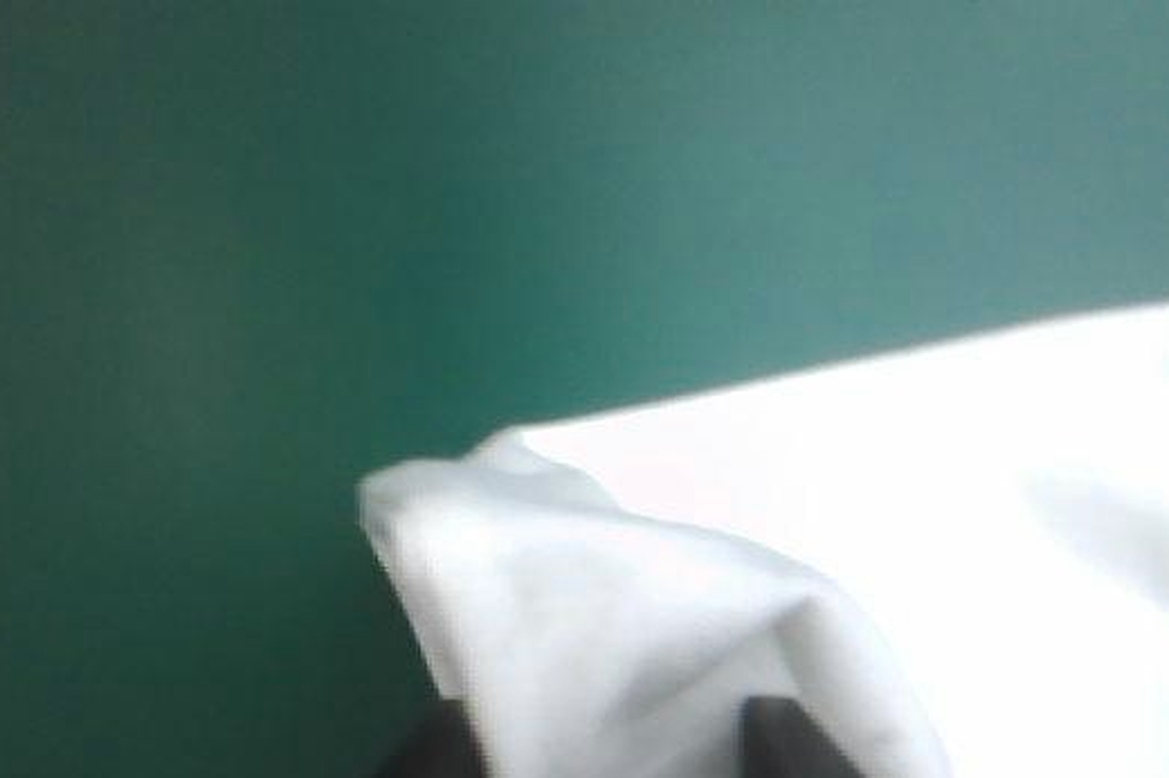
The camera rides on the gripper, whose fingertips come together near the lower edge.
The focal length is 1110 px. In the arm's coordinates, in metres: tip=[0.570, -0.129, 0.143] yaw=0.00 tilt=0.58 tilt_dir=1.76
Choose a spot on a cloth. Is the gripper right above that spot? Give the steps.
Cloth: pixel (1035, 549)
Spot straight below the gripper: (671, 755)
Gap right in the image ≈ 0.056 m
Gap up in the image ≈ 0.029 m
Image right, in the arm's axes = (cos(yaw), sin(yaw)) = (cos(0.00), sin(0.00)) = (1.000, 0.000)
Image up, in the arm's axes = (-sin(yaw), cos(yaw)) = (0.000, 1.000)
Move = gap right × image right + gap up × image up = 0.056 × (1.000, 0.000) + 0.029 × (0.000, 1.000) = (0.056, 0.029) m
Goal = tip + move = (0.570, -0.129) + (0.056, 0.029) = (0.626, -0.100) m
Distance to move = √(0.056² + 0.029²) = 0.063 m
Lined up (within 0.02 m)? 0.063 ≥ 0.02, so no
